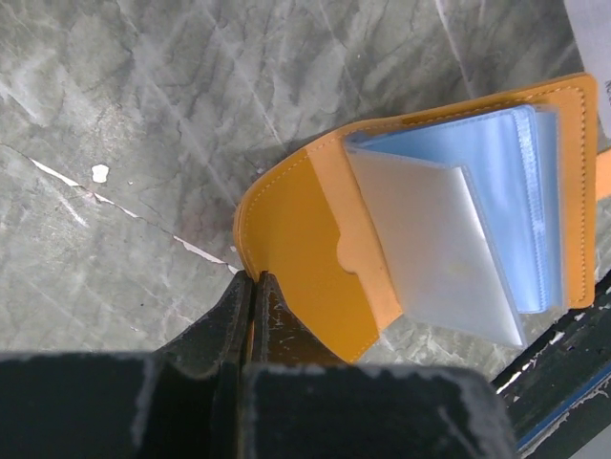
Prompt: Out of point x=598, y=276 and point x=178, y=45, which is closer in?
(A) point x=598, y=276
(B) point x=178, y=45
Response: B

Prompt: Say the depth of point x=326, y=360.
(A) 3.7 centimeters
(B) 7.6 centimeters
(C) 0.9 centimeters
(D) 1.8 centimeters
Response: B

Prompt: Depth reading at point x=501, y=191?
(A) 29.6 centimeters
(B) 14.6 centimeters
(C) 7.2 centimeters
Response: B

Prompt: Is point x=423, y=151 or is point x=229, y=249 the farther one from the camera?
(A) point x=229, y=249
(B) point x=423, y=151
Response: A

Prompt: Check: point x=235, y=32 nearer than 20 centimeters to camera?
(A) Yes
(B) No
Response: A

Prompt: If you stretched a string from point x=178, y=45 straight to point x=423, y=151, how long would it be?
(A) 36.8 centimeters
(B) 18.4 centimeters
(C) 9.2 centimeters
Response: C

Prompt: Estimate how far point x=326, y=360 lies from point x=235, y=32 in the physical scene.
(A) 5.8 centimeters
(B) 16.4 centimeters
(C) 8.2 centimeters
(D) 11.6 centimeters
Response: D

